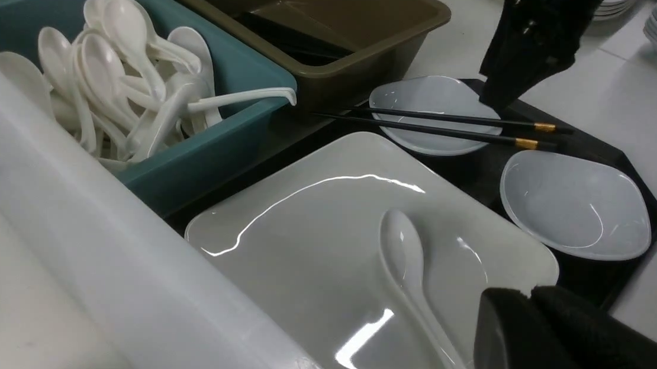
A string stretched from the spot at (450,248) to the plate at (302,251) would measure 12.9 cm.
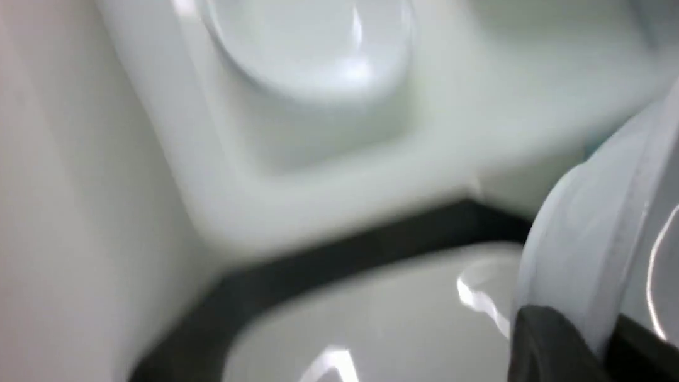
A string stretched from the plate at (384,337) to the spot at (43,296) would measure 20.2 cm.
